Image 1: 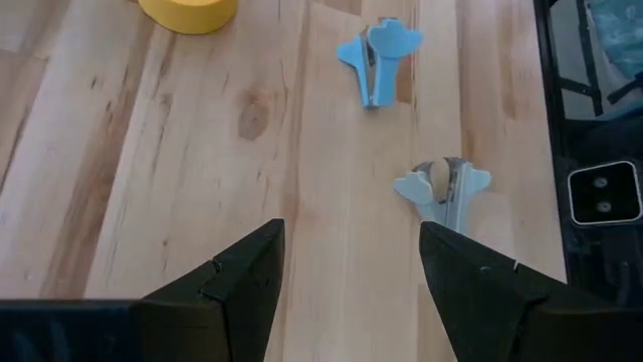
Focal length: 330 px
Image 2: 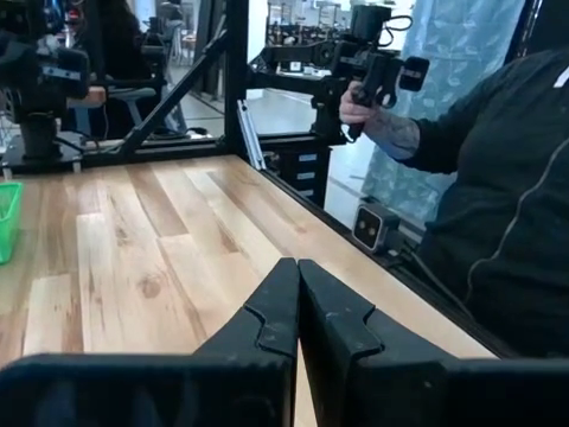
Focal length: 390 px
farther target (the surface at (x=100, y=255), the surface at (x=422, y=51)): surface at (x=422, y=51)
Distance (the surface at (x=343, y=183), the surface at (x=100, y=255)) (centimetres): 278
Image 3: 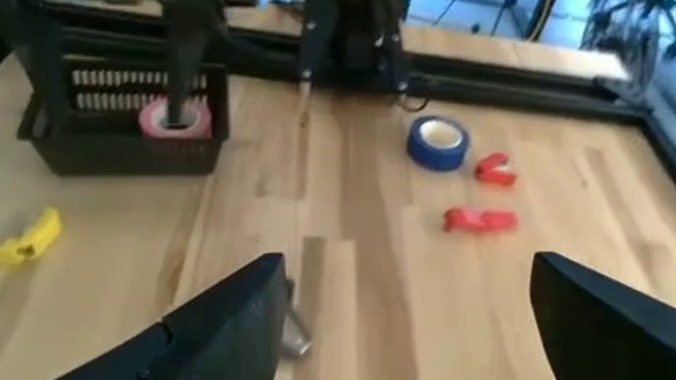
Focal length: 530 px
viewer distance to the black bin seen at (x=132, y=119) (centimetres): 51
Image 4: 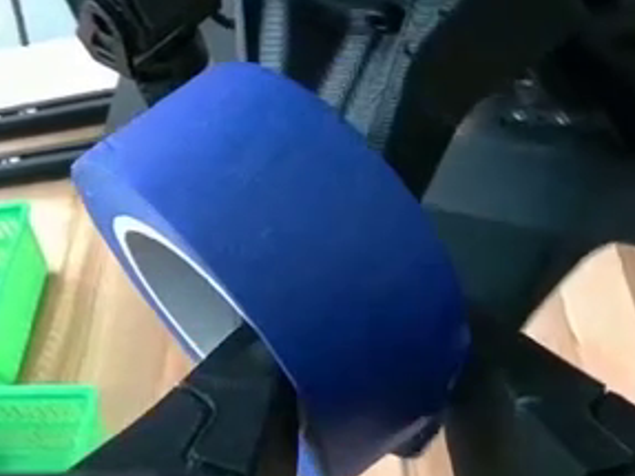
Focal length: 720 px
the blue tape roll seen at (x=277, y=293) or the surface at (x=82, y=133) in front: blue tape roll seen at (x=277, y=293)
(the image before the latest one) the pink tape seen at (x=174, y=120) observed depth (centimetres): 35
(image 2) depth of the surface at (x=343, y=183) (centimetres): 311
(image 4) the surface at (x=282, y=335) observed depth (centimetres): 8
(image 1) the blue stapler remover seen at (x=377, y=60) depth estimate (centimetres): 20
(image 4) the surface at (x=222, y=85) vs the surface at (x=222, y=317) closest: surface at (x=222, y=85)
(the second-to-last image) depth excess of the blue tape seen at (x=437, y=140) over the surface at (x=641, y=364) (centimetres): 47
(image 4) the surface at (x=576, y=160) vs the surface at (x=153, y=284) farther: surface at (x=576, y=160)
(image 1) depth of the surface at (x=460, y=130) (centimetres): 25
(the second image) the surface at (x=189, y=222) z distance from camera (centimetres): 52
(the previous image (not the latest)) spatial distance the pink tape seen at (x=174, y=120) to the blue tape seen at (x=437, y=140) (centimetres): 29
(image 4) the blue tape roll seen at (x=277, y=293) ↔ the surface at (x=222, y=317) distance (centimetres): 6
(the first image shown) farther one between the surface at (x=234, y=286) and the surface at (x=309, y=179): surface at (x=309, y=179)
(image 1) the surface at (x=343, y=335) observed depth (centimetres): 19
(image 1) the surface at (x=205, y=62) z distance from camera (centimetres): 20
